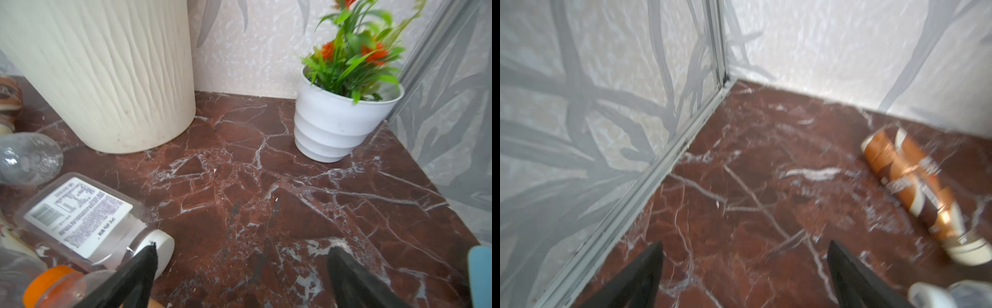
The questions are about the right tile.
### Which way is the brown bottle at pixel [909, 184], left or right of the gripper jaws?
That's right.

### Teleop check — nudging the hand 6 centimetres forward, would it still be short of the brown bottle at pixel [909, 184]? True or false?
true

